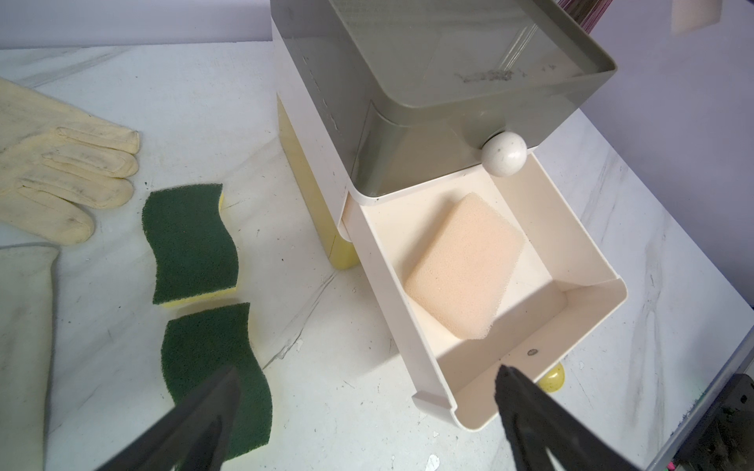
Where does the cream drawer @ 592,310 sit laterally compared with the fingertips in mm? -> 199 to the right
The peach sponge @ 465,269 — how far ahead of the fingertips along the approach axis in mm? Leave out the unit. -> 131
Is the gripper to the left of the peach sponge @ 465,269 in the image? -> Yes.
Along the line the hand is pointing, how far ahead of the fingertips does the cream drawer @ 592,310 lie in mm? Leave out the unit. -> 119
